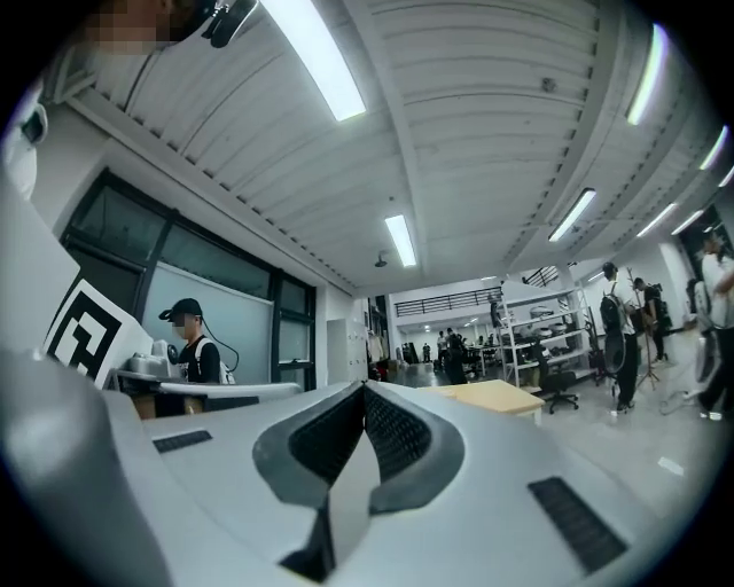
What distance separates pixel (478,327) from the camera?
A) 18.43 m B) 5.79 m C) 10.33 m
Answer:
B)
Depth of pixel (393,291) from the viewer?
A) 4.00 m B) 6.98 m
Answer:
A)
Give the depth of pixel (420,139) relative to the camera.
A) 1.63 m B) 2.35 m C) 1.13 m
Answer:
C)
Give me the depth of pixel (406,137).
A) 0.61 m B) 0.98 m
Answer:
B)
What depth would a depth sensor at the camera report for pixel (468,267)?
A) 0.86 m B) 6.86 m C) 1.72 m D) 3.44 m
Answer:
D)
